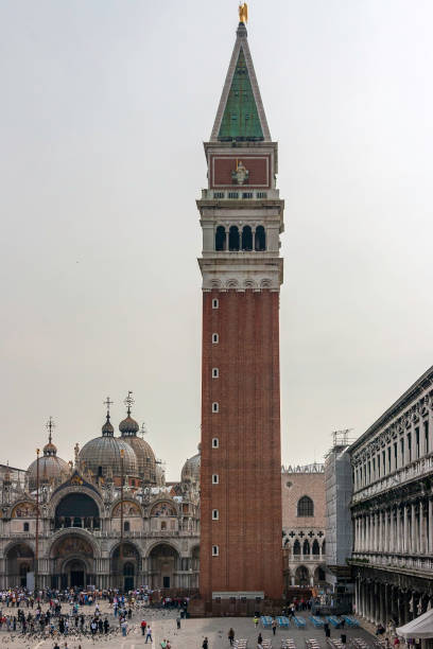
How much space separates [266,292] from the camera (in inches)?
3120

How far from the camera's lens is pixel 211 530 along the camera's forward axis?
248 ft

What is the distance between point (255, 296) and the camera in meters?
79.3

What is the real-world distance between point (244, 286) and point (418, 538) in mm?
41109

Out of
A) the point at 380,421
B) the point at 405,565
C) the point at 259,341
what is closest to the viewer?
the point at 405,565

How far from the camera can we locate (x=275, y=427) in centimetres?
7706

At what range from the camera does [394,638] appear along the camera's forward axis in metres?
45.8

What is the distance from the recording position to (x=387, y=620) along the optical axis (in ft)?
168

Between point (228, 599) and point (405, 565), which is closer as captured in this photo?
point (405, 565)

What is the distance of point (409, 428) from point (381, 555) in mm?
10043

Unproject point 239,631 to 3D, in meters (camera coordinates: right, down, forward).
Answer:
(1.48, 19.96, 61.91)

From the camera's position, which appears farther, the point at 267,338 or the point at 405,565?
the point at 267,338

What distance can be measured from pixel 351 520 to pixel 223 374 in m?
17.6

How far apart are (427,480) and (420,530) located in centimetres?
271

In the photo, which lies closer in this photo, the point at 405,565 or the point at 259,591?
the point at 405,565

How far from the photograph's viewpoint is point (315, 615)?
6862 cm

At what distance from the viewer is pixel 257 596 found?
7388 centimetres

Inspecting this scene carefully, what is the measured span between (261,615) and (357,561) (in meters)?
12.4

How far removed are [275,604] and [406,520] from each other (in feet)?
104

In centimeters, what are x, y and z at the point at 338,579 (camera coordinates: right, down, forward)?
(877, 1841, 6875)

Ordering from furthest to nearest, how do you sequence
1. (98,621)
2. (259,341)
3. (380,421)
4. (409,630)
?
(259,341) → (98,621) → (380,421) → (409,630)

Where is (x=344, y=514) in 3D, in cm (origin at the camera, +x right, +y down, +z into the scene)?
(902, 1343, 6719)

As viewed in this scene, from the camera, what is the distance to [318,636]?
5819 centimetres
